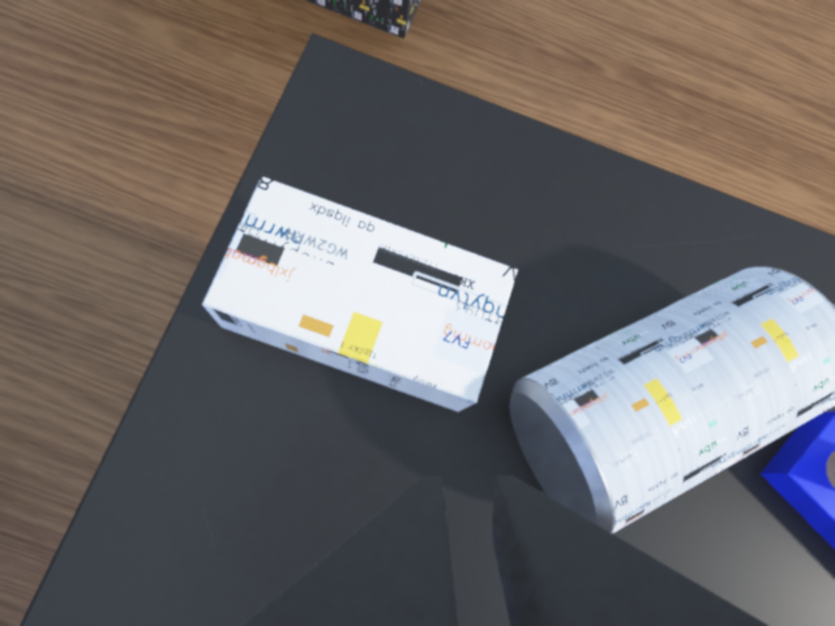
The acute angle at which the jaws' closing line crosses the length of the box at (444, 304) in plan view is 19 deg.
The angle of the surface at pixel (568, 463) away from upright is 0 deg.
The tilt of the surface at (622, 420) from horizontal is 7 deg.
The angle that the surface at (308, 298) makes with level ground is 0 deg.
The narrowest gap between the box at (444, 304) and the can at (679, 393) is 0.014m.
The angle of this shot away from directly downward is 16 deg.
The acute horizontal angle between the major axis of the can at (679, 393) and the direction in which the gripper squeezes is 26 deg.
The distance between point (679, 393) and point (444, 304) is 0.091m.
